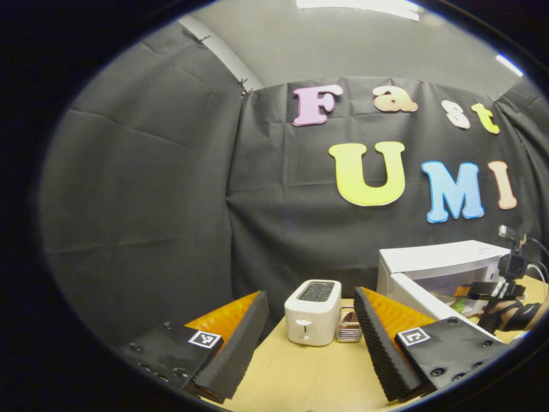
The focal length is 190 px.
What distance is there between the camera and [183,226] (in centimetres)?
66.0

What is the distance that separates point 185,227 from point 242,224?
293 millimetres

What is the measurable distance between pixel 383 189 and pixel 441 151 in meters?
0.41

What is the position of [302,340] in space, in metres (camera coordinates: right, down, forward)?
(0.056, 0.426, 0.378)

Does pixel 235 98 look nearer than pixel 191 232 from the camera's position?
No

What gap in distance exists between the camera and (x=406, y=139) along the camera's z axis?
653 mm

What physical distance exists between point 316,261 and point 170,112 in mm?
974

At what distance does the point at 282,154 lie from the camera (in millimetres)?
869

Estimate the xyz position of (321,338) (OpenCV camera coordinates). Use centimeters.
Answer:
(10.7, 41.4, 36.6)

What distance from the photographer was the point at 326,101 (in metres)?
0.86

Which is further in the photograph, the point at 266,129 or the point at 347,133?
the point at 266,129

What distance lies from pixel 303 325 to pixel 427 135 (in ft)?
3.45

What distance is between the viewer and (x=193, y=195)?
0.72 metres

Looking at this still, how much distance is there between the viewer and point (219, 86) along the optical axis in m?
0.85

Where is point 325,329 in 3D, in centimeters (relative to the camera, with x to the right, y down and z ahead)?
(11.4, 37.3, 36.5)

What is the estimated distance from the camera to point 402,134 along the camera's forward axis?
0.66 m

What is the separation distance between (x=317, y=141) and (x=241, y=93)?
77.3cm

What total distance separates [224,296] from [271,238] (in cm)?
40.5

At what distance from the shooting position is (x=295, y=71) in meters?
1.96

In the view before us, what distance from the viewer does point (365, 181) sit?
70.7 cm
